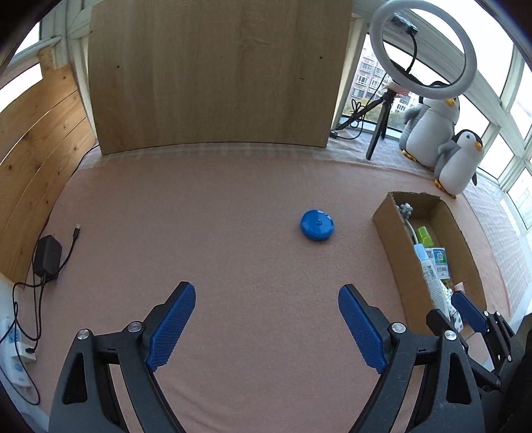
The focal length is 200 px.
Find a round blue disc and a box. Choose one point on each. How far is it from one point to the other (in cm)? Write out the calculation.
Round blue disc: at (317, 224), depth ~ 29.1 cm
Box: at (385, 213), depth ~ 28.7 cm
Gap across the image ~ 11.8 cm
Depth gap = 29.1 - 28.7 = 0.4 cm
Total distance = sqrt(gap across the image**2 + depth gap**2) = sqrt(11.8**2 + 0.4**2) = 11.8 cm
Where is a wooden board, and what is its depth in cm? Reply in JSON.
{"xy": [219, 73], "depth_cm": 30.2}
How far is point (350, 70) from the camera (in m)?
0.361
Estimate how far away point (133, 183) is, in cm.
32.0
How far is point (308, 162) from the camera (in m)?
0.396
